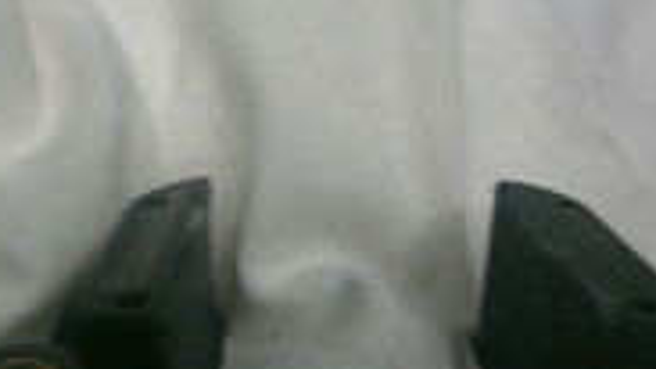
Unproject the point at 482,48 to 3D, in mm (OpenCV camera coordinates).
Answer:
(34, -30, 177)

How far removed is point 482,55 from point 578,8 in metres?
0.034

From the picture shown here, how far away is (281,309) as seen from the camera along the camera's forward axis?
0.434 ft

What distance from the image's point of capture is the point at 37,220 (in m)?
0.121

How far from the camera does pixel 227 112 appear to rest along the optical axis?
140 millimetres

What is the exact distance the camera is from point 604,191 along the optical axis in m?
0.173

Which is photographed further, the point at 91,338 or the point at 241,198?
the point at 241,198

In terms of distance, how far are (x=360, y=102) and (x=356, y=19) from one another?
2.1 centimetres

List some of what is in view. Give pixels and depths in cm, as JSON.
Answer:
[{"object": "cloth", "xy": [328, 8], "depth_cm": 15.9}]

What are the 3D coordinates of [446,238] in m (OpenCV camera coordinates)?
(0.021, 0.010, 0.143)

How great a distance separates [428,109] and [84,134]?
0.067 meters

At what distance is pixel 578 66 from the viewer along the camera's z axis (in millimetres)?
186

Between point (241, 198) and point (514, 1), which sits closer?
point (241, 198)

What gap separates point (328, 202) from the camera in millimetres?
138

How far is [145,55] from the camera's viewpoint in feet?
0.475

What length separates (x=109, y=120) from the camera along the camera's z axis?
5.20 inches

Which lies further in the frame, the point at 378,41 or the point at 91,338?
the point at 378,41
